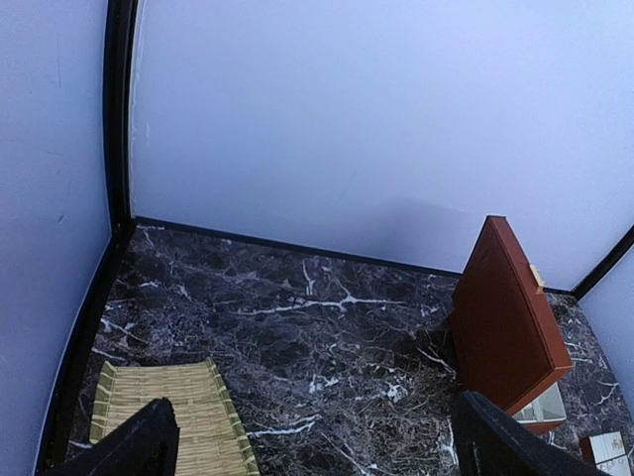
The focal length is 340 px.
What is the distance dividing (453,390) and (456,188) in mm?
330

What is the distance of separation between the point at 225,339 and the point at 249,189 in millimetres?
231

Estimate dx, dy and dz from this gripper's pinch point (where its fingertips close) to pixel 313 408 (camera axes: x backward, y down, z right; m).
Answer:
(-0.290, 0.152, 0.004)

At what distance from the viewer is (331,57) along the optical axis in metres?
0.390

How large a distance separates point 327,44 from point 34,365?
51.6cm

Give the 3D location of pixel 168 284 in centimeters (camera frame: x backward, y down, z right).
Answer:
(-44.6, 6.3, -19.5)

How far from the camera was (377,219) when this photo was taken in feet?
1.899

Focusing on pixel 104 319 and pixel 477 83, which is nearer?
pixel 104 319

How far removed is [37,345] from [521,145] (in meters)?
0.750

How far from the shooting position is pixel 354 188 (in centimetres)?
53.1

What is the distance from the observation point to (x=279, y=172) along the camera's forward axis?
50.3cm

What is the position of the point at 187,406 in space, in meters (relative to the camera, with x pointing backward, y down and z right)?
(-0.317, 0.177, -0.128)

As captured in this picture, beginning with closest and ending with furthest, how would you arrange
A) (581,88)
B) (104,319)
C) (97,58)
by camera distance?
(97,58)
(104,319)
(581,88)

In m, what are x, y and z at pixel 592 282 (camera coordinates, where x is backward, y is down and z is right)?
(-0.760, 0.128, 0.845)

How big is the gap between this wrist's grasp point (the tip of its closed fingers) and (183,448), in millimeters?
284

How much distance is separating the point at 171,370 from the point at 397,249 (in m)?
0.453

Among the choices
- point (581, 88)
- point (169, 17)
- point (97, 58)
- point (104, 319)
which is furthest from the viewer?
point (581, 88)

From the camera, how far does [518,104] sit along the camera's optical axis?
0.436 meters

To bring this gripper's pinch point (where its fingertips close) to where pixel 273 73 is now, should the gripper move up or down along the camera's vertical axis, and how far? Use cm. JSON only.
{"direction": "up", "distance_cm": 26.5}

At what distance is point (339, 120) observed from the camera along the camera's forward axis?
45.2cm

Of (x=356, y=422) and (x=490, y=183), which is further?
(x=490, y=183)

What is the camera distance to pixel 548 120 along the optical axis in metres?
0.453

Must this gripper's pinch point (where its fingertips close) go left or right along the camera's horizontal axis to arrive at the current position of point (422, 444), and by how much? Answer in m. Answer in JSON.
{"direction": "right", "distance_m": 0.148}

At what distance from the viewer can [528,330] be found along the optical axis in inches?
11.80

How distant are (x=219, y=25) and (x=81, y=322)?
436 millimetres

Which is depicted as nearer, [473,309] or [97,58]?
[97,58]

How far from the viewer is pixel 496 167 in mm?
515
